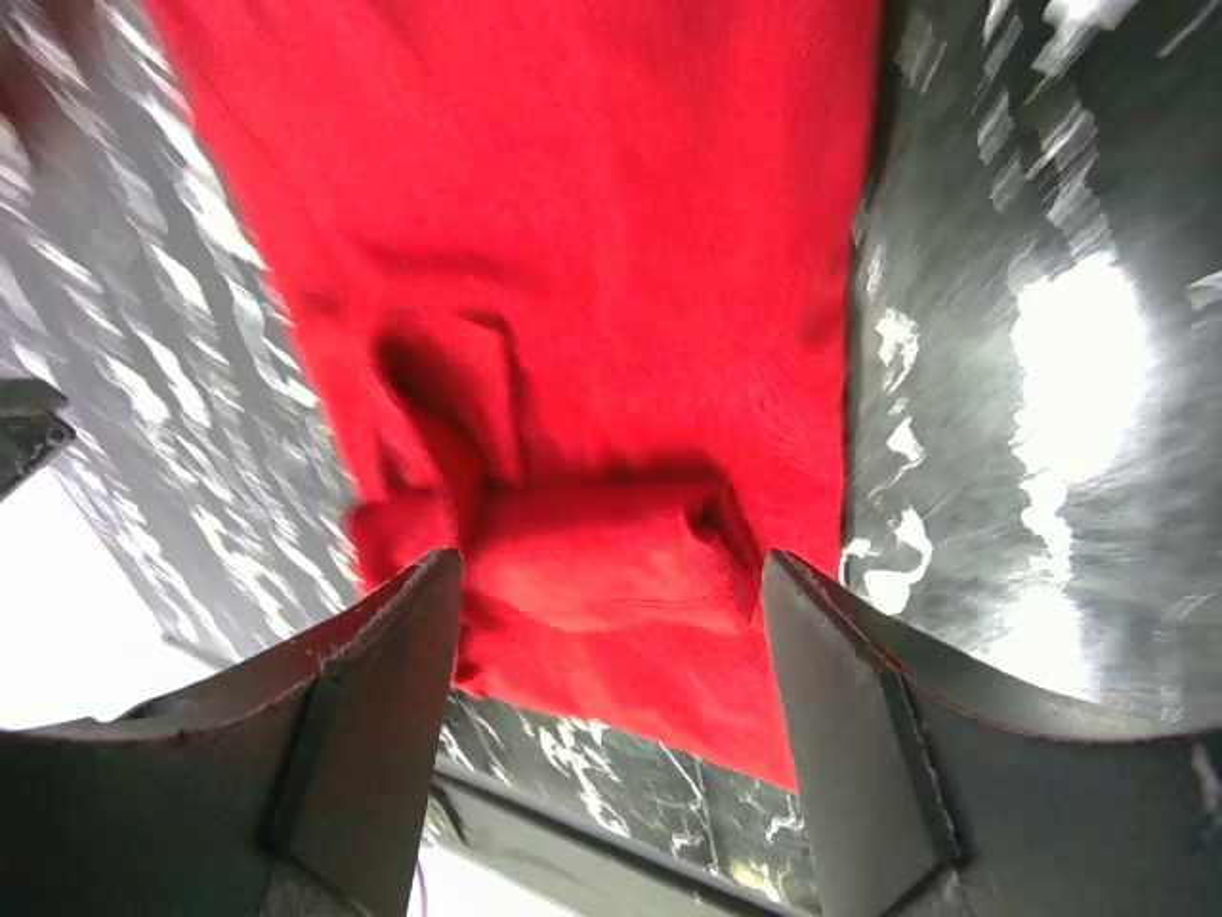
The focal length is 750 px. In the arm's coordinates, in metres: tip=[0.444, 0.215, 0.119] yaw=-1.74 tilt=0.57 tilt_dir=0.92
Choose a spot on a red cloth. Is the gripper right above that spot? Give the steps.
Red cloth: at (554, 224)
Going straight down, the gripper lands at: (780, 360)
Gap right in the picture ≈ -0.073 m
Gap up in the picture ≈ 0.031 m
Picture right, in the arm's axes = (cos(yaw), sin(yaw)) = (cos(-1.74), sin(-1.74)) = (-0.168, -0.986)
Picture up, in the arm's axes = (-sin(yaw), cos(yaw)) = (0.986, -0.168)
Move = gap right × picture right + gap up × picture up = -0.073 × (-0.168, -0.986) + 0.031 × (0.986, -0.168) = (0.043, 0.067) m
Goal = tip + move = (0.444, 0.215) + (0.043, 0.067) = (0.487, 0.282) m
Length of the move = √(0.043² + 0.067²) = 0.080 m
Lined up (within 0.02 m)? 0.080 ≥ 0.02, so no
